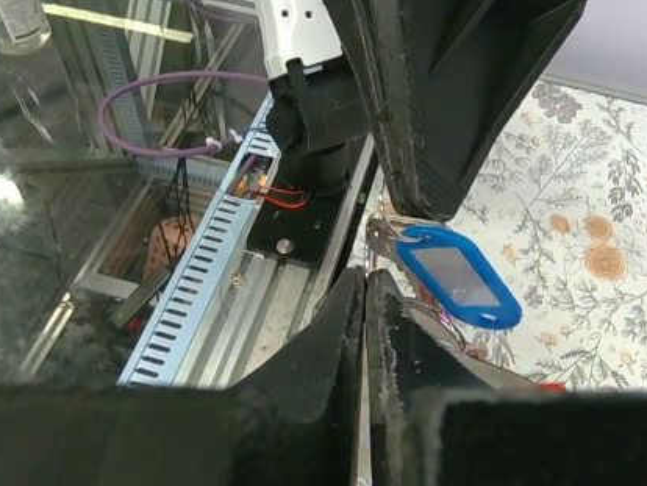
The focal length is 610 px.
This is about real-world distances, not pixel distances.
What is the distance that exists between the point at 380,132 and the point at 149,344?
1.299ft

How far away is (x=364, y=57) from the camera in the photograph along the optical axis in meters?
0.16

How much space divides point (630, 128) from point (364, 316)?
66.0 cm

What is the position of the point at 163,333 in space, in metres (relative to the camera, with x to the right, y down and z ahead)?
(-0.128, 0.072, 0.509)

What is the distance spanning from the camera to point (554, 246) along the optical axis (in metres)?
0.57

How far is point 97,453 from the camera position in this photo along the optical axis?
1.33 inches

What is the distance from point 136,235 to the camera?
22.14 inches

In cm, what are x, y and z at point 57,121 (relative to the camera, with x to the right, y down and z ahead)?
(-27.2, -12.5, 63.8)

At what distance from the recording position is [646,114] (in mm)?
675

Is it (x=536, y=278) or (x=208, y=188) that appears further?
(x=208, y=188)

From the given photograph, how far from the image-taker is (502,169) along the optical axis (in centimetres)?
62.0

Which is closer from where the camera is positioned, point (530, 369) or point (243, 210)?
point (530, 369)

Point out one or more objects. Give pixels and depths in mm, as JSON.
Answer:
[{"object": "blue tag", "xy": [457, 282], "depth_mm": 164}]

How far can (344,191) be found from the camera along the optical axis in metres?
0.59

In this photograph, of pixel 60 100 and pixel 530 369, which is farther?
pixel 60 100

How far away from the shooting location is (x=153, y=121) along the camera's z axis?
2.119 ft

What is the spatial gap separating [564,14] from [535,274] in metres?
0.42

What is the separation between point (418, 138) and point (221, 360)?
385 mm
